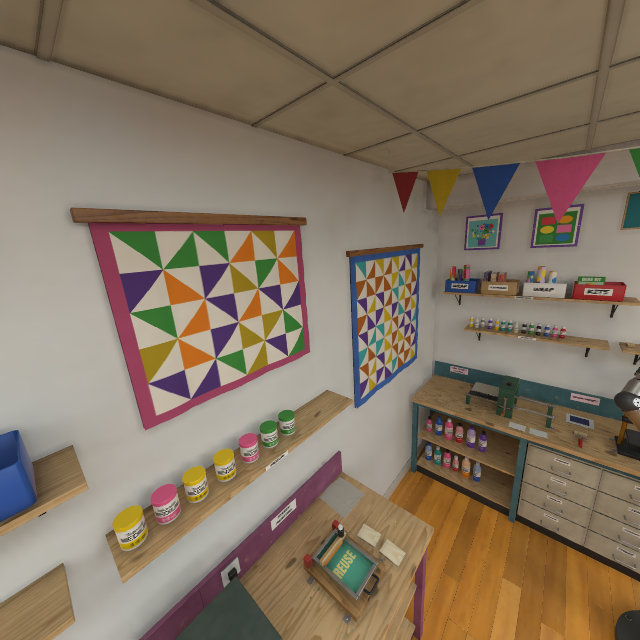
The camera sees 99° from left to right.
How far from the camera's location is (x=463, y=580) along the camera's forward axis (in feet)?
6.312

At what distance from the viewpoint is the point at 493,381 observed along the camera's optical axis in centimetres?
264.9

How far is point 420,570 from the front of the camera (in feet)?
4.934

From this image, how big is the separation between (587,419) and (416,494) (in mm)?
1543

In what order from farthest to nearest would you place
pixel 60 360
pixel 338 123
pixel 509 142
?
pixel 509 142
pixel 338 123
pixel 60 360

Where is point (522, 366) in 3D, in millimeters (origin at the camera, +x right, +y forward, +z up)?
(1856, 2498, -426)

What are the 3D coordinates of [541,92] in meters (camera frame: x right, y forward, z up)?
(0.776, 0.955, 0.797)

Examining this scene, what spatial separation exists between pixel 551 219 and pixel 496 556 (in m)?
2.606

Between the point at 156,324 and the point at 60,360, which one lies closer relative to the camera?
the point at 60,360

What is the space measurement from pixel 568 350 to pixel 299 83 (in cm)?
273.4

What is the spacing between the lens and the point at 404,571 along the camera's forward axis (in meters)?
1.247

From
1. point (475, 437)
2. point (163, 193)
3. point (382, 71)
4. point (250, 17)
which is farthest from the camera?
point (475, 437)

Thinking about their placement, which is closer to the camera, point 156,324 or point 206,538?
point 156,324

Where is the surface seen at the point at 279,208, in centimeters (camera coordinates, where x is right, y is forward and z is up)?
(-18.1, 121.7, 49.8)

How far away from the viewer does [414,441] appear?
8.991ft

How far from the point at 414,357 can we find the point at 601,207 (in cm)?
173.3

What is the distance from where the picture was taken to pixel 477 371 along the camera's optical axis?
2725 millimetres

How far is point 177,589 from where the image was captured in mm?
1080

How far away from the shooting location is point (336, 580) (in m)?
1.176

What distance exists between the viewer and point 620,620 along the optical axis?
1.644 m

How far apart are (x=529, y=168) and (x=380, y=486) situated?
2.749 metres

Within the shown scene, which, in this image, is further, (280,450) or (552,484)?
(552,484)

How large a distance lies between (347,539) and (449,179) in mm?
1756
